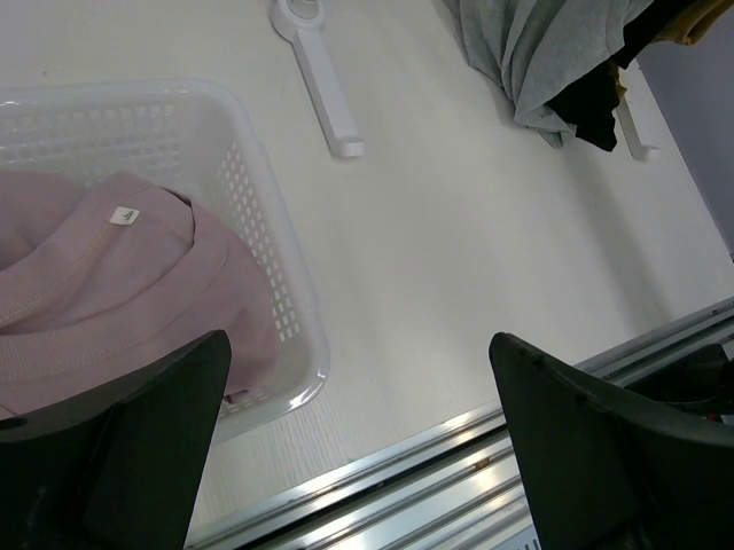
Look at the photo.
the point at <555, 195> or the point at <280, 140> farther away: the point at <555, 195>
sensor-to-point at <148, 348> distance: 25.8 centimeters
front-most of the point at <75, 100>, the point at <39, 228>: the point at <39, 228>
